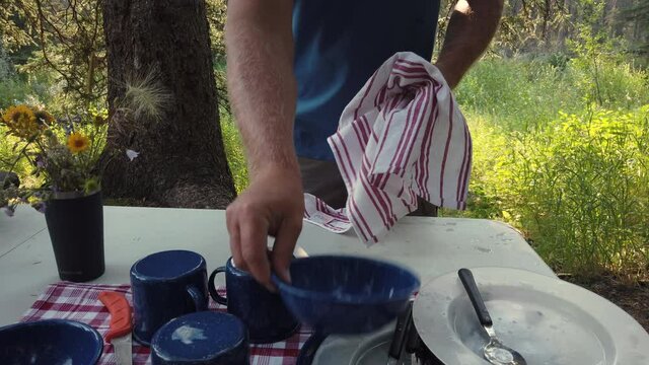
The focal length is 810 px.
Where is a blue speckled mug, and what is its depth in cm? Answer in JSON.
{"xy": [166, 290], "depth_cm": 97.6}
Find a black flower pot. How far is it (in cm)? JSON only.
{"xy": [77, 235], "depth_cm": 115.3}
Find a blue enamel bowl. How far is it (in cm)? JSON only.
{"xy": [346, 293], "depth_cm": 95.2}
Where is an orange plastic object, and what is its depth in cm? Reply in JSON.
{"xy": [117, 314], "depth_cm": 103.4}
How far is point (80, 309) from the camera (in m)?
1.108
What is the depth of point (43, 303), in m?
1.123
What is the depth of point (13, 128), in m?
1.084
